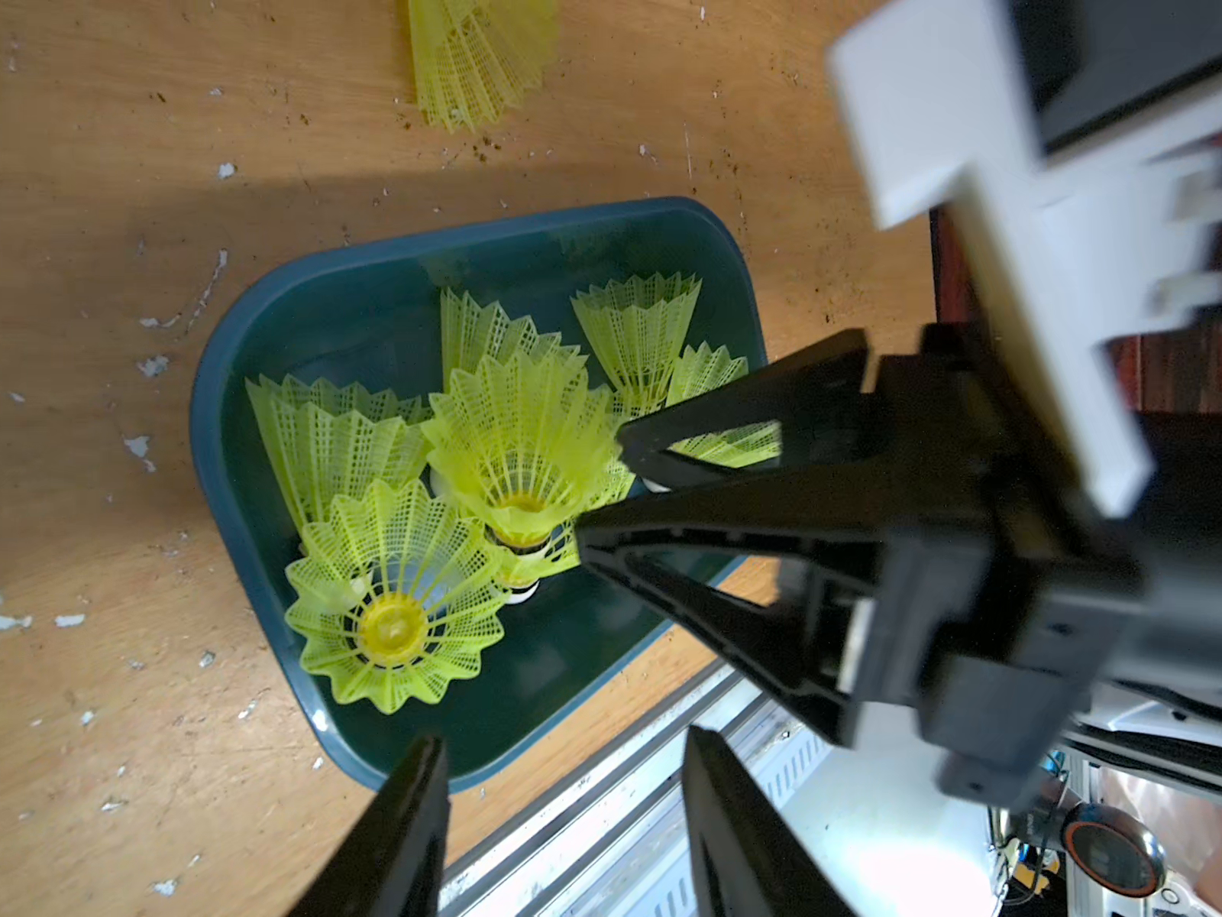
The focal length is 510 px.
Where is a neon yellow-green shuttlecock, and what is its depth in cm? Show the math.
Location: (395, 575)
Opposite edges: (305, 541), (479, 659)
Size in pixels = √((479 − 305)² + (659 − 541)²) = 210 px
Real size ≈ 7.1 cm
Distance from the camera = focal length × real size / size in pixels = 510 × 7.1 / 210 = 17.2 cm
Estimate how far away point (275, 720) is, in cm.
19.9
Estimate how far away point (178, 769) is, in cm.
18.2
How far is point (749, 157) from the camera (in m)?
0.367
